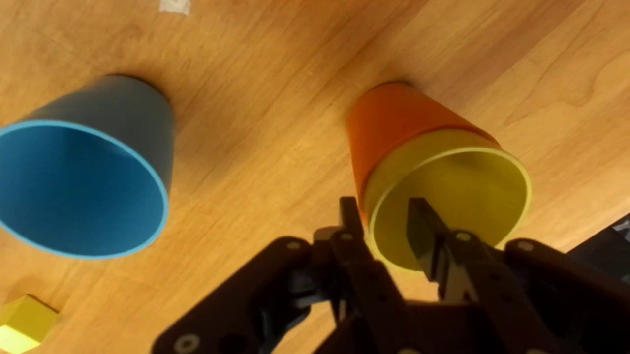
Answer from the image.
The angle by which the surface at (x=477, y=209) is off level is 80 degrees.
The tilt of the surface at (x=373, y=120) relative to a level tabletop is 82 degrees.
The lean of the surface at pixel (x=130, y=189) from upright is 4 degrees.
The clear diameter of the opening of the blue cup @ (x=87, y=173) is 2.8in.
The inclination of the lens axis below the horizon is 54 degrees.
